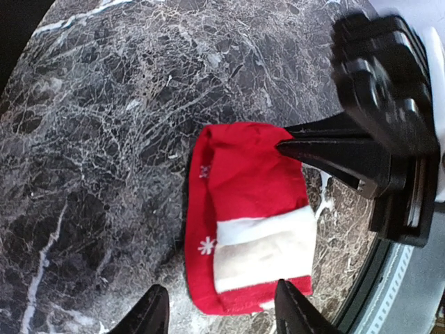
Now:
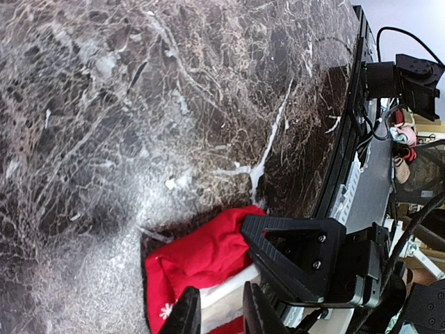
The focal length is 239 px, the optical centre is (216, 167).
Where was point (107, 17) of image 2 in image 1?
[216, 30]
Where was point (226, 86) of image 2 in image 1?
[300, 96]
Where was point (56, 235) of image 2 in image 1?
[152, 166]
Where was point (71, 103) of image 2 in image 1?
[188, 76]
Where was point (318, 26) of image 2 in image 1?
hidden
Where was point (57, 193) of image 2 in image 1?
[163, 133]
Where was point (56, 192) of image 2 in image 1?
[163, 132]
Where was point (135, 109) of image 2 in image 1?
[233, 93]
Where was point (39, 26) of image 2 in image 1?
[169, 25]
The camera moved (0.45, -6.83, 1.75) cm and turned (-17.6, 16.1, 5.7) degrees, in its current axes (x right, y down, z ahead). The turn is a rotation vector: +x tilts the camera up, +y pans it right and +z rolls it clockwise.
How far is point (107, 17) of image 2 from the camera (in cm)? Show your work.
Same point in image 1: (216, 30)
Lens distortion: too large to triangulate
Depth by eye ~ 10.1 cm
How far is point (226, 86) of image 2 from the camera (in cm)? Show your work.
Same point in image 1: (300, 96)
Lens distortion: too large to triangulate
Depth by eye ~ 15.8 cm
